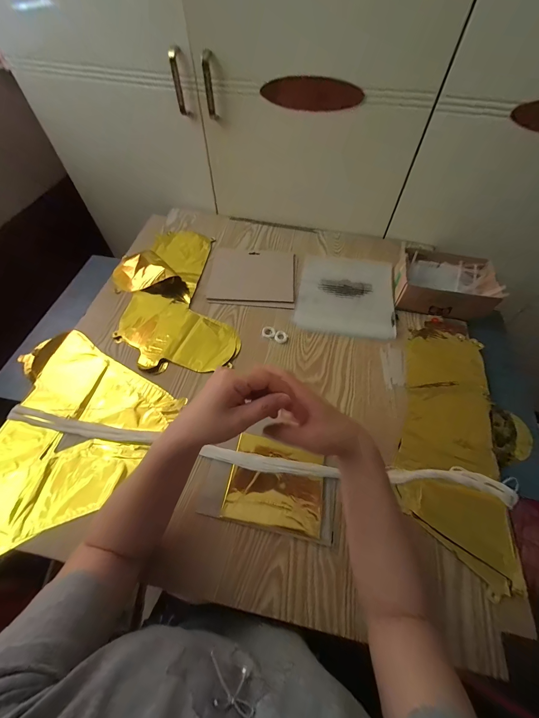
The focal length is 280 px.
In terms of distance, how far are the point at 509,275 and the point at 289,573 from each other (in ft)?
3.063

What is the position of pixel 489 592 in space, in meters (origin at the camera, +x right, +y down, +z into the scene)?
(0.284, 0.301, 0.365)

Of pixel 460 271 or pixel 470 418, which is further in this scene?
pixel 460 271

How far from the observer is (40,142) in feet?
2.781

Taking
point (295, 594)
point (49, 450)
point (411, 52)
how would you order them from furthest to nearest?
1. point (411, 52)
2. point (49, 450)
3. point (295, 594)

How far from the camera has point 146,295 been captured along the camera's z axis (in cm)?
63.3

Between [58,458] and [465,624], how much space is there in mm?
609

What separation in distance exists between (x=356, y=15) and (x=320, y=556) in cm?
88.7

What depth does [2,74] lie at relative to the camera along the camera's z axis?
0.732 m

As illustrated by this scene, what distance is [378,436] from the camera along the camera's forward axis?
467 millimetres

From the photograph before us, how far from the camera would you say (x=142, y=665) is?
0.215 metres

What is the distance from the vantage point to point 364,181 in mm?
643

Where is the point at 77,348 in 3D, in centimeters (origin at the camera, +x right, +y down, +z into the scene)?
(-37.7, -2.1, 55.6)

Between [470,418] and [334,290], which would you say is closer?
[470,418]

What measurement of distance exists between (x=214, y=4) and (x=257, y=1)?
75 millimetres

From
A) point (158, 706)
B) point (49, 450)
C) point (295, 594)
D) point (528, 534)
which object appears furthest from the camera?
point (528, 534)

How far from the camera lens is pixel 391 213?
0.701 m

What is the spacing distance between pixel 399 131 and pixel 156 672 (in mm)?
848

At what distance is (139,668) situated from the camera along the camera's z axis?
21.0cm

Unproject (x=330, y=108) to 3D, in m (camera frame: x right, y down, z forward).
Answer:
(0.121, -0.496, 0.560)

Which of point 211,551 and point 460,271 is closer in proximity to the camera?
point 211,551

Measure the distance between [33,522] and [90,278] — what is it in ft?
1.724

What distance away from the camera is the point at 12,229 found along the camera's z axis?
0.880 m
